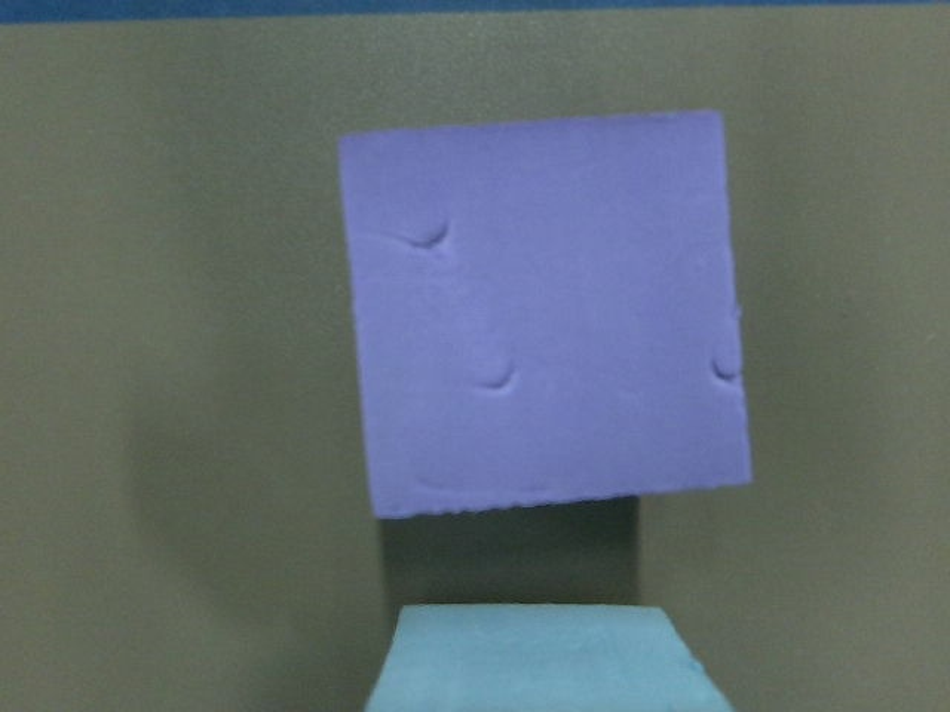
Is the width of the purple block at (x=541, y=312) above 4 in? Yes or no? -> No.
If I'm looking through this camera, how far away is the purple block at (x=541, y=312)? Round it. Tell me briefly. -> From the lens, the purple block at (x=541, y=312) is about 4 in away.
